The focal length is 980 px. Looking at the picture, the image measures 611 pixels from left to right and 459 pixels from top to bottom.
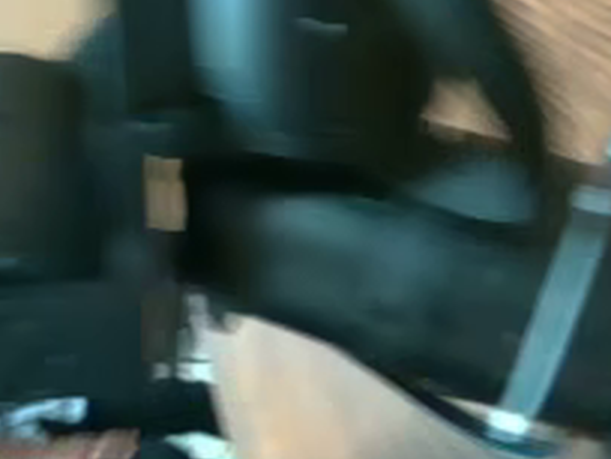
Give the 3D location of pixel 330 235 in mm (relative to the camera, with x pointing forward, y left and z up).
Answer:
(203, -5, -2)

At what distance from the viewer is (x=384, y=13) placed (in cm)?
16.4

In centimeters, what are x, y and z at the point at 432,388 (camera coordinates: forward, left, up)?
(21.2, -2.7, -3.4)

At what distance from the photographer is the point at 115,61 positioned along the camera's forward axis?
0.176m

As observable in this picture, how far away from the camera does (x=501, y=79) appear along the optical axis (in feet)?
0.592

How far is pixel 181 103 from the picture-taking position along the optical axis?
182 millimetres

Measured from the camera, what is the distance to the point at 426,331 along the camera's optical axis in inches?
7.90

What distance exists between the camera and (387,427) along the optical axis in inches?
20.64

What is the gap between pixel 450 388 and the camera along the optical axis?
207 mm

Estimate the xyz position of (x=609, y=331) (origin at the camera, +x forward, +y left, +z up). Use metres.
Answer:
(0.187, -0.055, -0.019)

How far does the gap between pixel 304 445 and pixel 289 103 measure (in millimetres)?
481

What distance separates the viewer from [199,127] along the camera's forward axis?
0.187 metres

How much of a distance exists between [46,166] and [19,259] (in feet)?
0.073

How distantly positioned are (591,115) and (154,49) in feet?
0.926

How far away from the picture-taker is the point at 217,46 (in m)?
0.173

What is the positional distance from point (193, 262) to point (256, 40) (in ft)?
0.210
